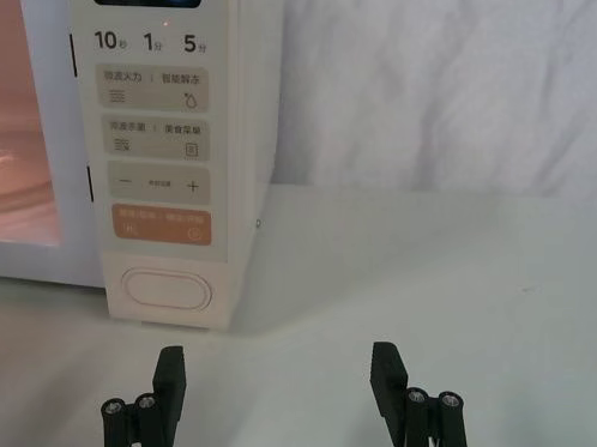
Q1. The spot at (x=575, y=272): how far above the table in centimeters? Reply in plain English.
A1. Measured up from the table, the spot at (x=575, y=272) is at 0.0 cm.

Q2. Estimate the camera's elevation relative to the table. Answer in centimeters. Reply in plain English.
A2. The camera is 22.2 cm above the table.

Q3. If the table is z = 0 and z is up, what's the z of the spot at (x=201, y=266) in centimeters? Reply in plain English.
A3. The spot at (x=201, y=266) is 6.1 cm above the table.

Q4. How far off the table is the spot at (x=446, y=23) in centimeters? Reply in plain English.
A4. Measured up from the table, the spot at (x=446, y=23) is at 17.5 cm.

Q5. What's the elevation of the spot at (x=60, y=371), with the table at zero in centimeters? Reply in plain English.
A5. Measured up from the table, the spot at (x=60, y=371) is at 0.0 cm.

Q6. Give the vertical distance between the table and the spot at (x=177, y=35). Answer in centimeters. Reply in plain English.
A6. The spot at (x=177, y=35) is 19.2 cm above the table.

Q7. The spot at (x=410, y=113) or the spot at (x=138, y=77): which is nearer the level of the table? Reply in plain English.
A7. The one that's lower is the spot at (x=410, y=113).

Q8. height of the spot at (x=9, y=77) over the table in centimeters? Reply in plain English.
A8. Measured up from the table, the spot at (x=9, y=77) is at 9.6 cm.

